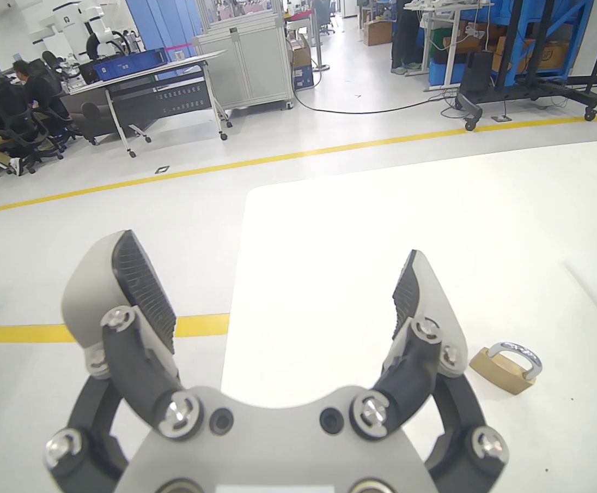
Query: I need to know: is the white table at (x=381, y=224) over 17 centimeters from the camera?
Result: yes
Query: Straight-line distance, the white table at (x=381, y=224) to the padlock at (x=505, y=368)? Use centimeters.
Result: approx. 23.1 centimeters
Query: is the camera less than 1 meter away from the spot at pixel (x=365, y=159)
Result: no
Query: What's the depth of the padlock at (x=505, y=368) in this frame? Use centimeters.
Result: approx. 22.9 centimeters
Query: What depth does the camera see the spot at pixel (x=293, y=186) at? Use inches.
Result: approx. 19.7 inches
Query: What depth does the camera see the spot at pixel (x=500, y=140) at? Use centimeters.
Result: approx. 186.4 centimeters
